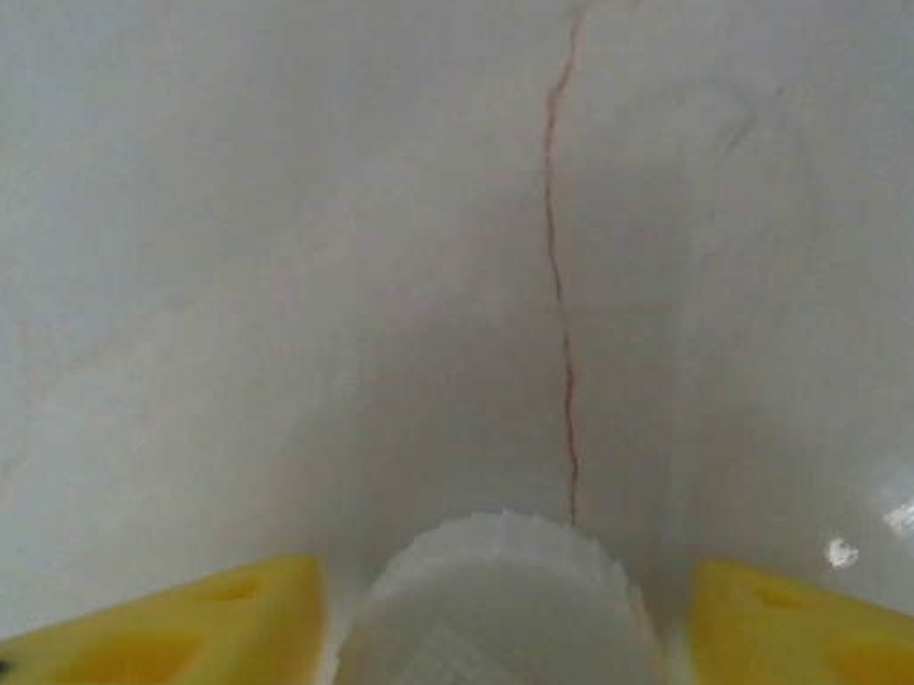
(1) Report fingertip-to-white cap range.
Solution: about 0.011 meters
